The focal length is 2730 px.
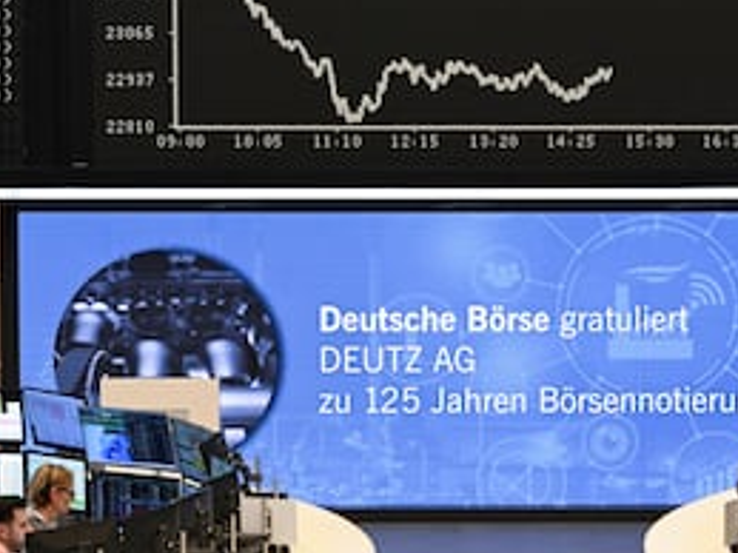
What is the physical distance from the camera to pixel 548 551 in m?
13.4

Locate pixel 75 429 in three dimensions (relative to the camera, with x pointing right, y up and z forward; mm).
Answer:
(-1254, -653, 11722)

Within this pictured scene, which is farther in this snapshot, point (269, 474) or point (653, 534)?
point (269, 474)

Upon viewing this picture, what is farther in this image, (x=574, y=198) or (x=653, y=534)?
(x=574, y=198)

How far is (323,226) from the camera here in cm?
1391

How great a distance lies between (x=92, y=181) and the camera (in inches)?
496

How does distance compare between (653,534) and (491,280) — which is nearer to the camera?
(653,534)

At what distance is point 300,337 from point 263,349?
197 millimetres

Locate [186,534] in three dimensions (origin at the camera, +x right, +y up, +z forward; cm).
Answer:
(-65, -92, 975)

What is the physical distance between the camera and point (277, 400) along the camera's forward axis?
1390 cm

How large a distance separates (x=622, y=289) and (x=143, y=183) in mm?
2693

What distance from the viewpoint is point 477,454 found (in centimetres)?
1391

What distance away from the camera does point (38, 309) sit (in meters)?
13.8

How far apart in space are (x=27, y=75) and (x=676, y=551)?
405 centimetres

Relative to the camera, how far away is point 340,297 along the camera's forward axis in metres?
13.9

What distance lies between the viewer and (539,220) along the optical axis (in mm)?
13851

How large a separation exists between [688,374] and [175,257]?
267cm

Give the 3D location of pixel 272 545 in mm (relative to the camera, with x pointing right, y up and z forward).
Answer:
(-380, -1057, 10709)

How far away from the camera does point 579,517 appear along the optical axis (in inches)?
549

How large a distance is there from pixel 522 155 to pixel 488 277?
140 centimetres

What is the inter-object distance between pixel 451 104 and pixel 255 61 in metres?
0.92
